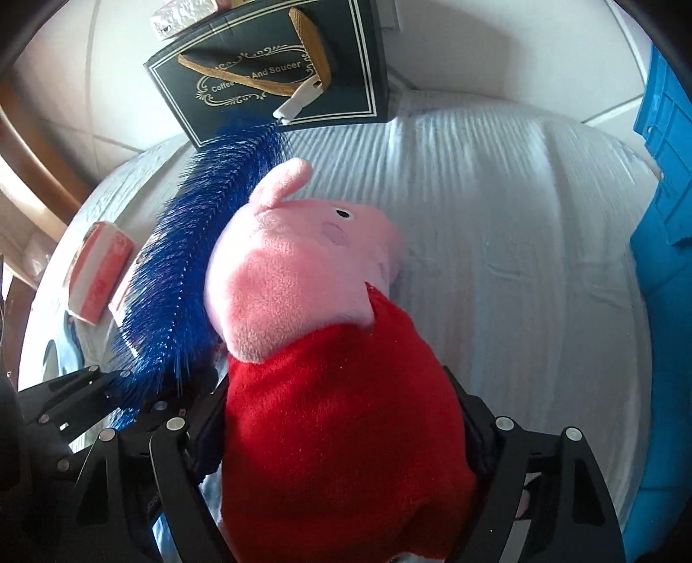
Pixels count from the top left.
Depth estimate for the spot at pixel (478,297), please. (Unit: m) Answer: 0.157 m.
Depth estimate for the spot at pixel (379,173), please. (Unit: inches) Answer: Estimated at 8.6 in.
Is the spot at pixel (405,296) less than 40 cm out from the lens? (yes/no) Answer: Yes.
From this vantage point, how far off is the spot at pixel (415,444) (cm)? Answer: Somewhere near 6.0 cm.
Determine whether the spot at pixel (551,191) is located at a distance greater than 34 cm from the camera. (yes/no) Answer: No.
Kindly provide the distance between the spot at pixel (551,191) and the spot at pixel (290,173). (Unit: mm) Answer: Somewhere around 237 mm.
